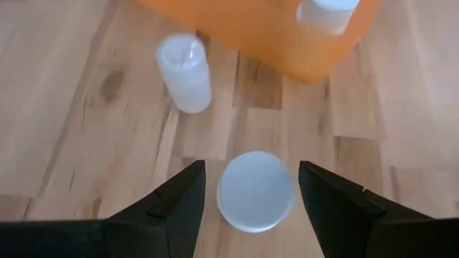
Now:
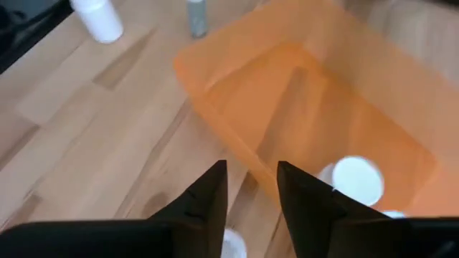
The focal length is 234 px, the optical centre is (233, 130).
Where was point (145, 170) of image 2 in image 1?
[91, 57]
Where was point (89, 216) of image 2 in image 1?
[43, 110]
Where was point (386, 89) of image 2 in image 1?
out of view
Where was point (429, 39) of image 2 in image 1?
out of view
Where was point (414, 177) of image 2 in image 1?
out of view
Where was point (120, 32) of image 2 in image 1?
out of view
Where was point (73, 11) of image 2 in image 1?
out of view
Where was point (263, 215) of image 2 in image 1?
[222, 61]
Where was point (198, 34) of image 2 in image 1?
out of view
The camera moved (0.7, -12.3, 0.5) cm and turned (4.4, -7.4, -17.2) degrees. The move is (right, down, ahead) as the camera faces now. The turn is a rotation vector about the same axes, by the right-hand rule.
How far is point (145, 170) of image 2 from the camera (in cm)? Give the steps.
In image 1: (91, 57)
Lens distortion: small
With the camera's turn undone = (91, 57) rotated by (-4.4, 7.4, 17.2) degrees = (154, 49)
Disparity in y = 49 − 170 = -121 px
Pixels from centre = 49 − 130 = -81 px
Depth = (focal length × move down − pixels from centre × move ahead) / disparity = (234 × (-12.3) − (-81) × 0.5) / (-121) = (-2878.2 − (-40.5)) / (-121) = -2837.7 / (-121) = 23.5 cm
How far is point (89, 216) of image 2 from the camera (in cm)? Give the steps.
In image 1: (43, 110)
Lens distortion: small
With the camera's turn undone = (43, 110) rotated by (-4.4, 7.4, 17.2) degrees = (100, 83)
Disparity in y = 83 − 216 = -133 px
Pixels from centre = 83 − 130 = -47 px
Depth = (focal length × move down − pixels from centre × move ahead) / disparity = (234 × (-12.3) − (-47) × 0.5) / (-133) = (-2878.2 − (-23.5)) / (-133) = -2854.7 / (-133) = 21.5 cm
